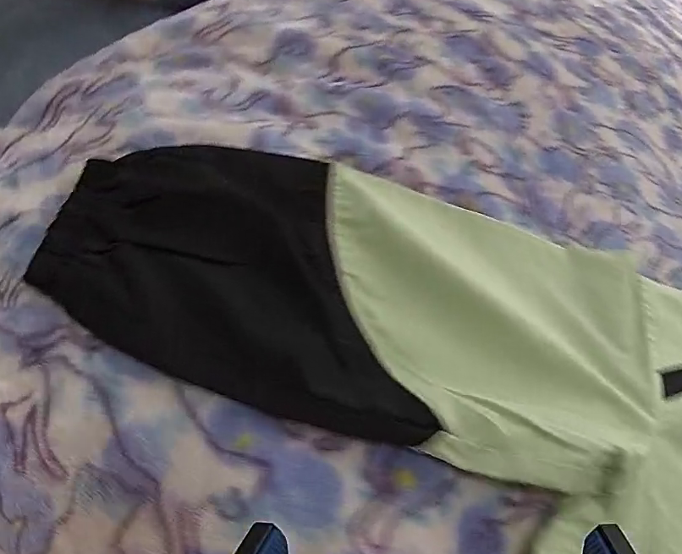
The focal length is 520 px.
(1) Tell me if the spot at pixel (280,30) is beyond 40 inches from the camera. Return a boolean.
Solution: False
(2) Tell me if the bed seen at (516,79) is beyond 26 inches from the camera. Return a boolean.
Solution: False
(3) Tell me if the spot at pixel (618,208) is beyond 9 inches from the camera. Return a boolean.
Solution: True
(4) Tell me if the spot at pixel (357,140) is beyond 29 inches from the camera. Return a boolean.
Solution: False
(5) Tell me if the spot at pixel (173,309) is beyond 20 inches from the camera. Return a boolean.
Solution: False
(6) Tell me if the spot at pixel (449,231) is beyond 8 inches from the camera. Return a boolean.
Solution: True
